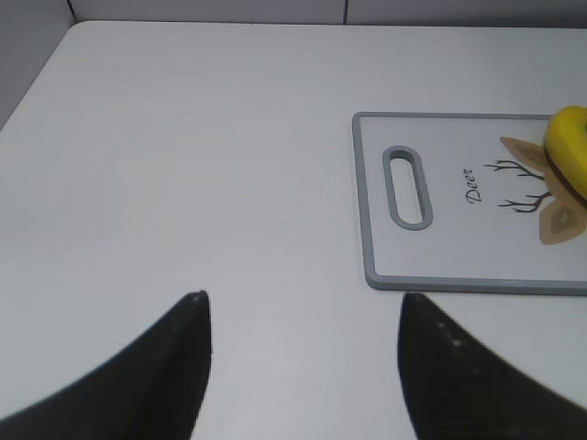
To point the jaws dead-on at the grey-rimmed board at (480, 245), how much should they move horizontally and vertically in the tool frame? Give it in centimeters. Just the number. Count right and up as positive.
+16.0, -10.1
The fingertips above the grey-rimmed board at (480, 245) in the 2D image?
no
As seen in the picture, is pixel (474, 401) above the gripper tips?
no
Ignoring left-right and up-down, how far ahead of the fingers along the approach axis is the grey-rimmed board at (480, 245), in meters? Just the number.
0.264
